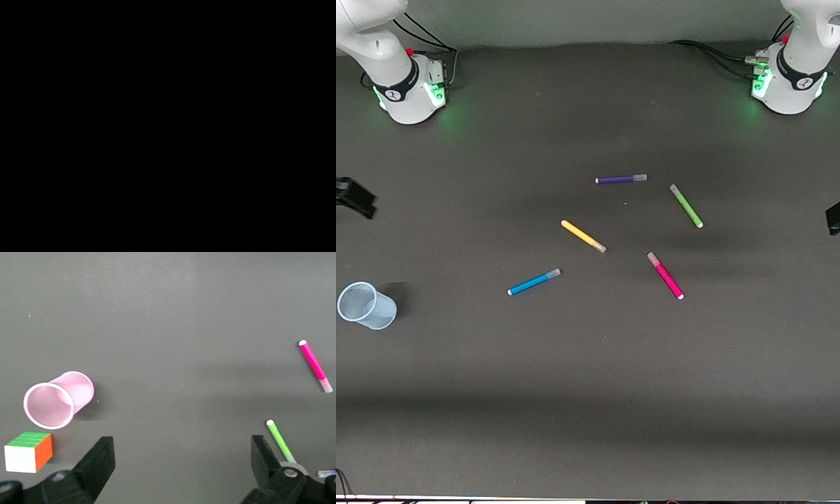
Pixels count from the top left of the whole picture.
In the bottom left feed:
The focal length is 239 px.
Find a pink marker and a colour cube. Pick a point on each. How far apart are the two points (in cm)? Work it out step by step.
Pink marker: at (315, 366), depth: about 50.3 cm
Colour cube: at (28, 452), depth: about 48.6 cm
Difference in the image plane: about 62.6 cm
Depth difference = 50.3 - 48.6 = 1.7 cm
Total distance = sqrt(difference in the image plane^2 + depth difference^2) = sqrt(62.6^2 + 1.7^2) = 62.6 cm
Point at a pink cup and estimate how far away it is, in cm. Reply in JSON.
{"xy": [58, 400], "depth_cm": 50.1}
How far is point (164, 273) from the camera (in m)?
0.47
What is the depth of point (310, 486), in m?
0.10
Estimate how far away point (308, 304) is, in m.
0.48
